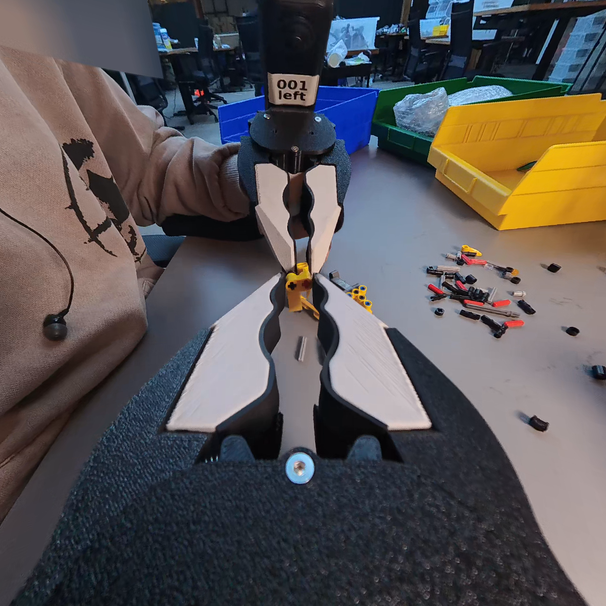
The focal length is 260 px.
What's farther from the viewpoint: the surface at (523, 66) or the surface at (597, 410)? The surface at (523, 66).
Tell which is farther away: the surface at (21, 207) or the surface at (525, 192). The surface at (525, 192).
What depth does the camera see the surface at (438, 385) at, in m? 0.074 m.
Give the 3D distance separating the surface at (597, 410) and the surface at (525, 192). (in m) 0.237 m.
Please tell me the depth of the surface at (295, 329) as seen from the camera. (in m) 0.242 m.
Give the depth of the surface at (163, 115) relative to the camera. (in m) 4.075 m.
